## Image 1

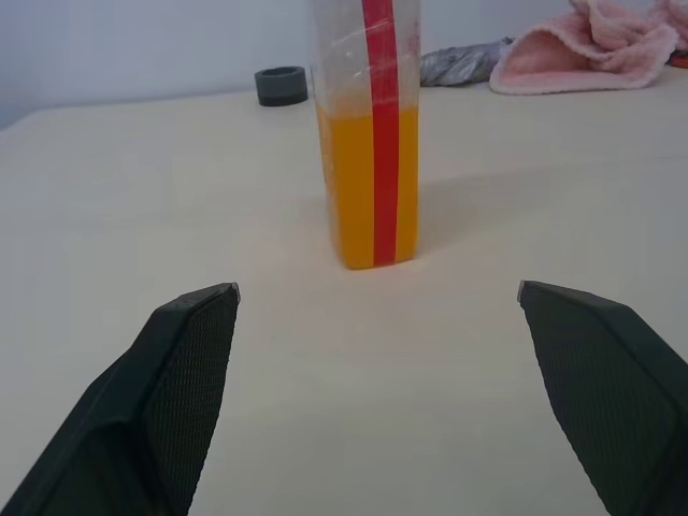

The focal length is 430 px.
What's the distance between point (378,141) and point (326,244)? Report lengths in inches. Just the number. 3.4
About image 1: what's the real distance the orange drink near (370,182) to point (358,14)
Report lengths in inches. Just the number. 2.7
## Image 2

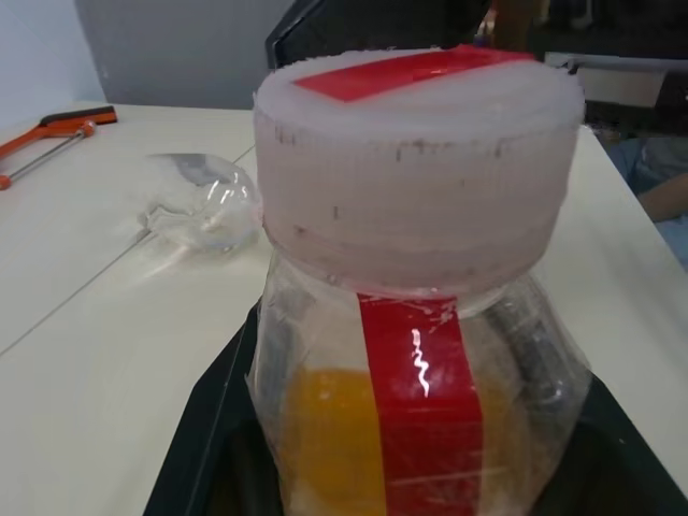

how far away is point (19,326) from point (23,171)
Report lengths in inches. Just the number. 11.9
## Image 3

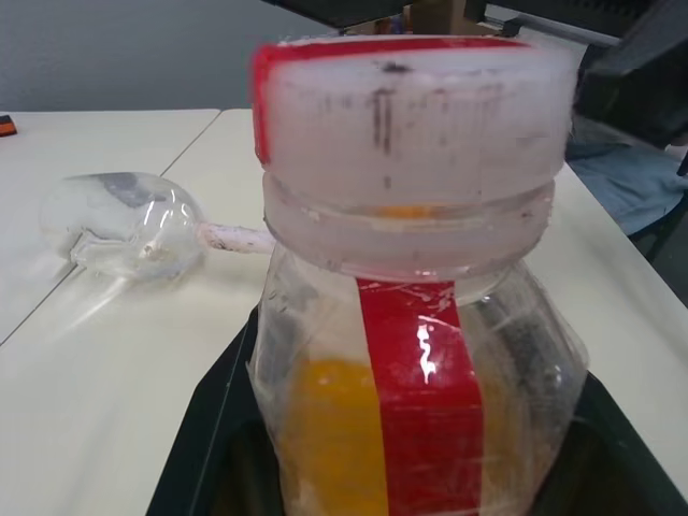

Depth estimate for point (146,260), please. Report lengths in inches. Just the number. 10.0
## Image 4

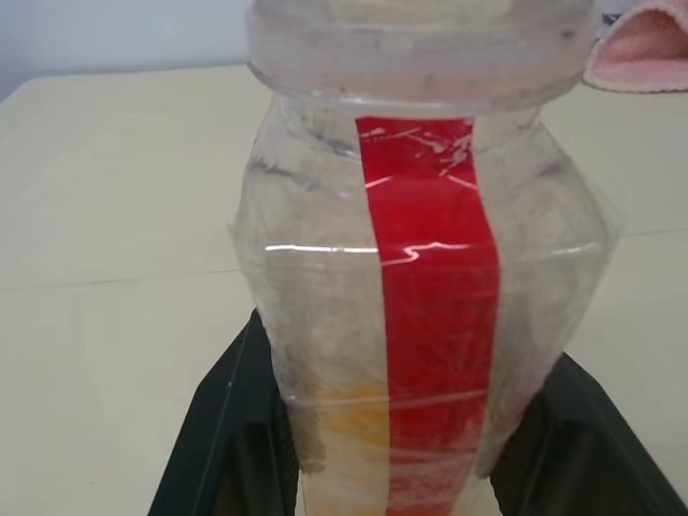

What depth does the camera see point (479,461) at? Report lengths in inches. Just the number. 2.6
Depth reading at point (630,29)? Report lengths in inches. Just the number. 16.9
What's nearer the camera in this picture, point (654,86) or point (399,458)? point (399,458)
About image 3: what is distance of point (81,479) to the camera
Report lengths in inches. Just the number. 7.0
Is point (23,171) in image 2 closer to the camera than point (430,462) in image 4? no
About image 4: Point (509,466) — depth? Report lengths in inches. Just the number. 2.7
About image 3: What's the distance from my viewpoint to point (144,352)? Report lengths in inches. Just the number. 9.3
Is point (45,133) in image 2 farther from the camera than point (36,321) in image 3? yes
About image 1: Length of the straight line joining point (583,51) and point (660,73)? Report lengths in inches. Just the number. 4.3
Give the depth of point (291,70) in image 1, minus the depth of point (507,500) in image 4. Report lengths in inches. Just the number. 19.0
